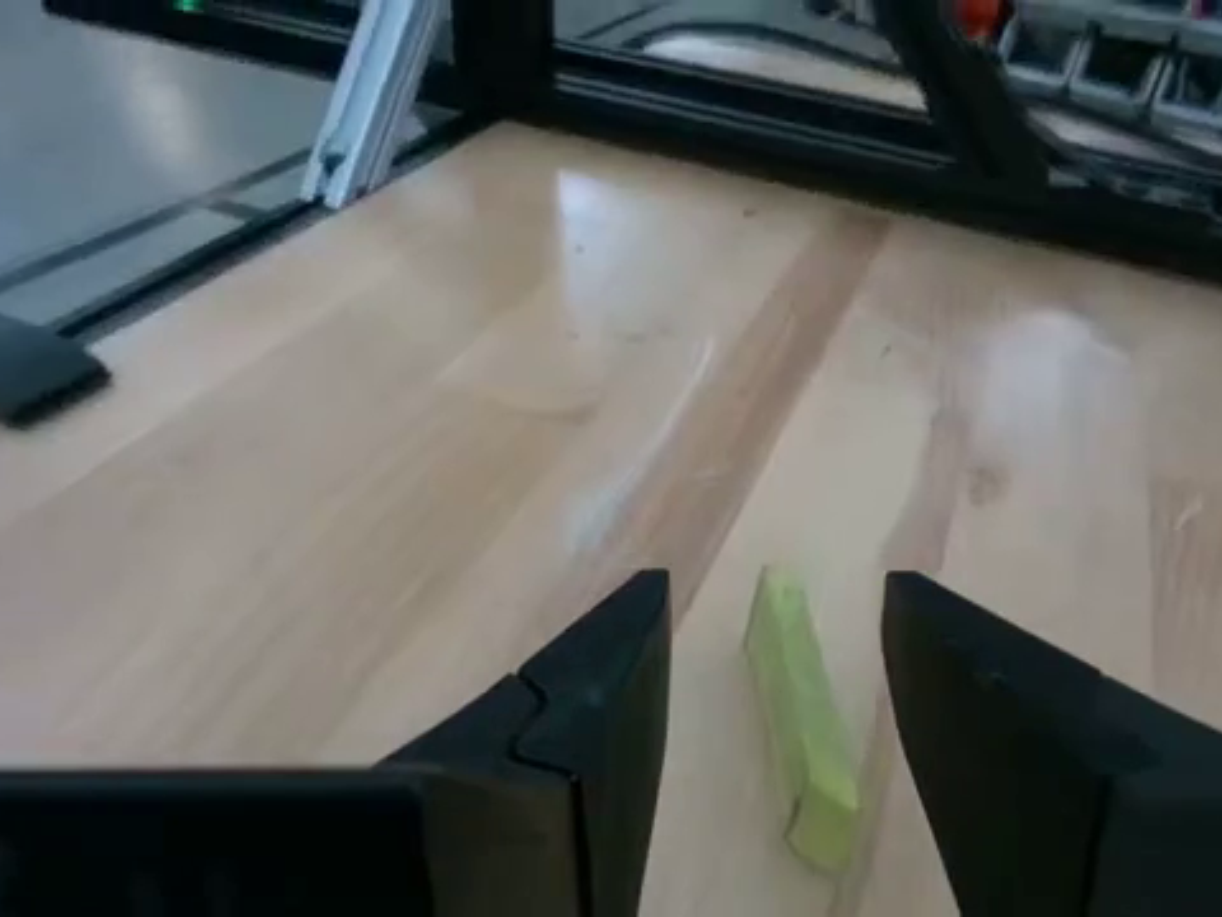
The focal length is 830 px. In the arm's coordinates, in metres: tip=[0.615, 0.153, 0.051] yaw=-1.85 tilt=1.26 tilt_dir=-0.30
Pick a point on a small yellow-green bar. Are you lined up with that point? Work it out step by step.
Small yellow-green bar: pixel (800, 727)
Where the gripper would land if lowered vertically: (739, 800)
Error right in the image ≈ 0.008 m
Error up in the image ≈ 0.002 m
Image right, in the arm's axes = (cos(yaw), sin(yaw)) = (cos(-1.85), sin(-1.85)) = (-0.276, -0.961)
Image up, in the arm's axes = (-sin(yaw), cos(yaw)) = (0.961, -0.276)
Move = error right × image right + error up × image up = 0.008 × (-0.276, -0.961) + 0.002 × (0.961, -0.276) = (0.000, -0.008) m
Goal = tip + move = (0.615, 0.153) + (0.000, -0.008) = (0.615, 0.145) m
Length of the move = √(0.000² + (-0.008)²) = 0.008 m
Lined up (within 0.02 m)? 0.008 < 0.02, so yes
